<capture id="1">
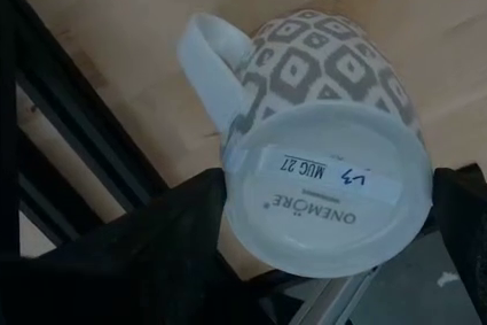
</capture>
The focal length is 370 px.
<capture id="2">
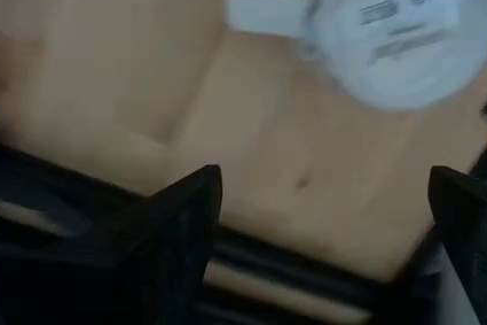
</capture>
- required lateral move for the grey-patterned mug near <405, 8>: Right
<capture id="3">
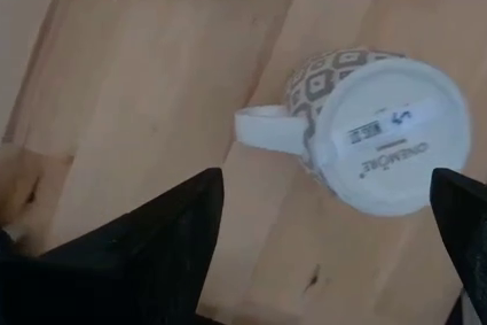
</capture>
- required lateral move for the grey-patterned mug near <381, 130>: Right
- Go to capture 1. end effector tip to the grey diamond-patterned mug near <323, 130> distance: 1.9cm
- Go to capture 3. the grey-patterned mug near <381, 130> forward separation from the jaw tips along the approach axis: 4.4cm
